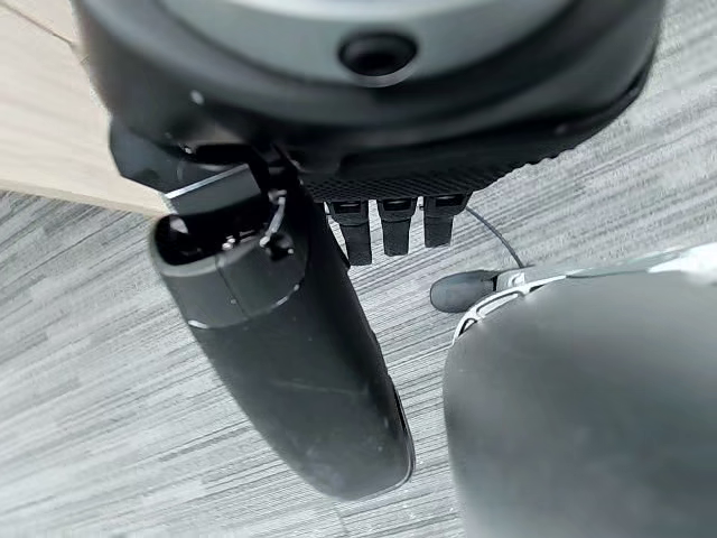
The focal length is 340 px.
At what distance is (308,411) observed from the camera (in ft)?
0.250

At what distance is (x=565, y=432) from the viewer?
0.071 meters

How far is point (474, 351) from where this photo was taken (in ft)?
0.382

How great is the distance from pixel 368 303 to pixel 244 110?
531 mm

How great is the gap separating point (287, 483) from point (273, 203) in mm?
703

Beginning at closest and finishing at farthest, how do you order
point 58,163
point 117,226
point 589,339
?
point 589,339
point 58,163
point 117,226

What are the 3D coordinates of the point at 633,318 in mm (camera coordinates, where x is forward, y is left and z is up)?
(84, -69, -10)

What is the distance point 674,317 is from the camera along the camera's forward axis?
0.078 metres

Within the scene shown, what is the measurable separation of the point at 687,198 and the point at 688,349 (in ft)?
1.876

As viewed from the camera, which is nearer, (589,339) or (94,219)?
(589,339)

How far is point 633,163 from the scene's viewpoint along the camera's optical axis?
483 mm

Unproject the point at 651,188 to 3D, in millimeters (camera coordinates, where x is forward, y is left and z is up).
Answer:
(479, -417, 127)

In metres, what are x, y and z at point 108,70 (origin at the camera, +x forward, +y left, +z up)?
(0.047, 0.034, 0.029)

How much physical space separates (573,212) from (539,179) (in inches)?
2.69

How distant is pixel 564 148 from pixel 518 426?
6.1 centimetres

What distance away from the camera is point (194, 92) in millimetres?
46

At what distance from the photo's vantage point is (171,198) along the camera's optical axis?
60 millimetres

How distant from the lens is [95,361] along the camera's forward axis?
0.708m

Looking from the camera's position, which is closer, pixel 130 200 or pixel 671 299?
pixel 671 299

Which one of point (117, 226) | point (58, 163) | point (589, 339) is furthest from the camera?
point (117, 226)

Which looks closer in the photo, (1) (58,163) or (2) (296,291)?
(2) (296,291)

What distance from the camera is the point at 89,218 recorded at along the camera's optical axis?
674 mm

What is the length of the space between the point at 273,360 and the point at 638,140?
0.623 m
